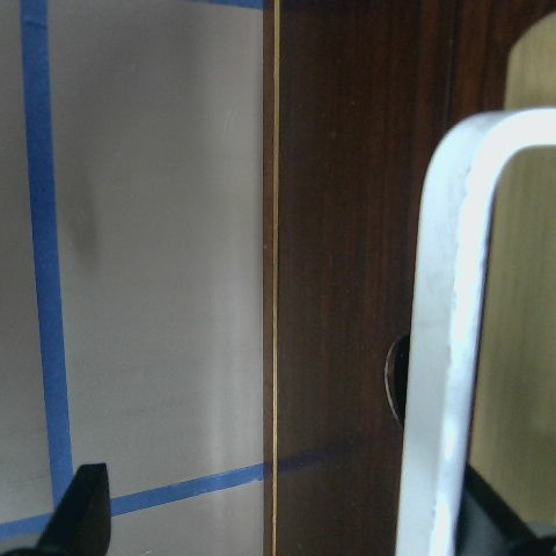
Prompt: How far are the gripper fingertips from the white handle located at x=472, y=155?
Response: I estimate 10.5 cm.

